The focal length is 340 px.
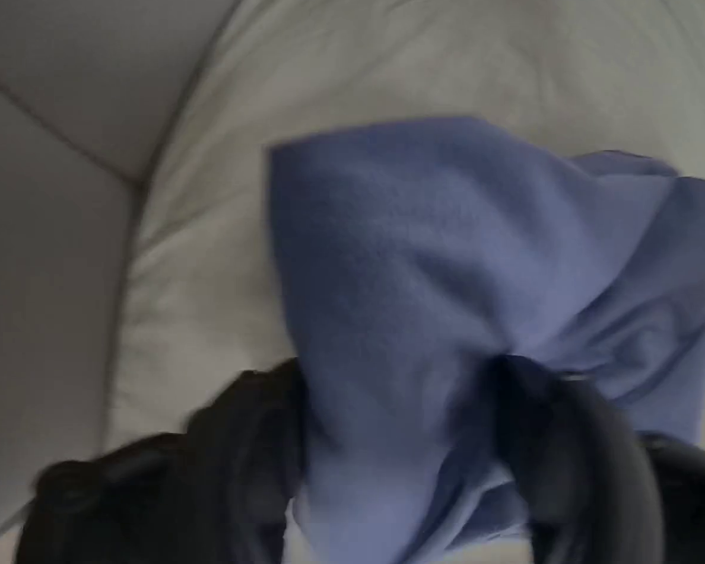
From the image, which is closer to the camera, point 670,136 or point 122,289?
point 122,289

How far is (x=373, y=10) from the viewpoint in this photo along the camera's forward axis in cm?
15.7

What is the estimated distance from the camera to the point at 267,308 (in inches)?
5.95

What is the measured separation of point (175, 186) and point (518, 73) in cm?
20.2

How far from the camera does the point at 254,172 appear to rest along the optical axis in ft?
0.487

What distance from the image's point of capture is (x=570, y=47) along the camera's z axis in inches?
6.34

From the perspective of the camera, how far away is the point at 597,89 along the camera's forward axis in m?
0.161

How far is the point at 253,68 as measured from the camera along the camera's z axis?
146 mm

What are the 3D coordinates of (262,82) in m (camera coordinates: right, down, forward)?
(-0.049, -0.098, 0.147)

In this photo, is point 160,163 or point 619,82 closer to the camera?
point 160,163

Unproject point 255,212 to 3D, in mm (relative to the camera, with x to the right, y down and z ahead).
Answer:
(-45, -31, 149)

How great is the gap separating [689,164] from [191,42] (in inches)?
14.03

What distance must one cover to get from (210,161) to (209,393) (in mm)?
109

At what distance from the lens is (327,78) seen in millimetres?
150

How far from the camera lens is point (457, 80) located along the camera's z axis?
0.157 m

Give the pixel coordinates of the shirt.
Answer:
(452, 257)

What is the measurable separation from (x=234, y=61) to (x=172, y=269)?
10.9 centimetres
